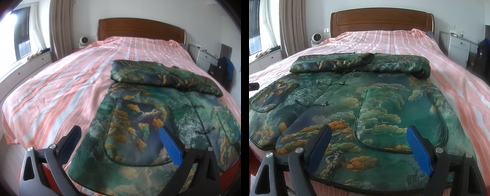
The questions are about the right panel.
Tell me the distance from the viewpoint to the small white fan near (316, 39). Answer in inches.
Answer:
73.7 inches.
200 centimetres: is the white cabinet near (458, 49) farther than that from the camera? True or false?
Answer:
False.
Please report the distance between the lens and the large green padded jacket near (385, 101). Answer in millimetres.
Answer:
200 millimetres.
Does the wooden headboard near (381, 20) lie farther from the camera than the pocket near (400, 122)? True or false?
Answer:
True.
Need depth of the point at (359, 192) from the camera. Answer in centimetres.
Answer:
8.3 centimetres.
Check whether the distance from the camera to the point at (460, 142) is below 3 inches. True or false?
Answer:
False.
